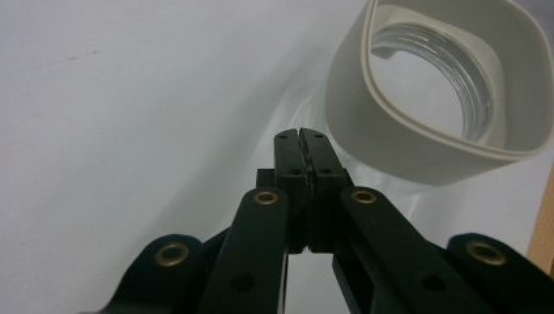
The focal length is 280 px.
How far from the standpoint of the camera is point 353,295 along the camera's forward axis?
69 mm

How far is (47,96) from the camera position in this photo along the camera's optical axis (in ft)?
0.568

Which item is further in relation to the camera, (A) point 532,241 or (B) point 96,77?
(A) point 532,241

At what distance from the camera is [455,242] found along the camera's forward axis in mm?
60

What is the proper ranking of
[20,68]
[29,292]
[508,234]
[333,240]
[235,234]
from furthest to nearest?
[508,234]
[20,68]
[29,292]
[333,240]
[235,234]

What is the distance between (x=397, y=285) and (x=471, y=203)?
194 millimetres

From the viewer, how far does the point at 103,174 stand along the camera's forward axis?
164mm

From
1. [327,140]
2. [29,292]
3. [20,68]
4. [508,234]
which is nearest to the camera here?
[327,140]

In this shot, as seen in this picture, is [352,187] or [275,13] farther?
[275,13]

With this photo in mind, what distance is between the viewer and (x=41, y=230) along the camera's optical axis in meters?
0.150

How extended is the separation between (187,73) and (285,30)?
85 millimetres

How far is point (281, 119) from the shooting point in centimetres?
19.7

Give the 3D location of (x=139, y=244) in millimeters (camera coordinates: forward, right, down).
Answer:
(156, -76, 48)

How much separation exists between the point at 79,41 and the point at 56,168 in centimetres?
8.9

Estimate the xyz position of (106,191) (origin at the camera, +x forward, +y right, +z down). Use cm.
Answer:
(16.2, -9.8, 2.0)

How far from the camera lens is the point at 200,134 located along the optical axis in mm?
183

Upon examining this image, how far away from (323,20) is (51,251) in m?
0.242

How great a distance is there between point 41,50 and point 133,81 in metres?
0.061

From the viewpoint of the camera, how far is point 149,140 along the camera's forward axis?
0.176 meters

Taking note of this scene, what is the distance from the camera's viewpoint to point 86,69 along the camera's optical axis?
0.601 ft

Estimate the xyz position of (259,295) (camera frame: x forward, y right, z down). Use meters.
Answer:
(0.049, -0.003, 0.024)

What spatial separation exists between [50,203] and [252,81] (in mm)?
142

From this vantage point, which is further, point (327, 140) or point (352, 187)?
point (327, 140)
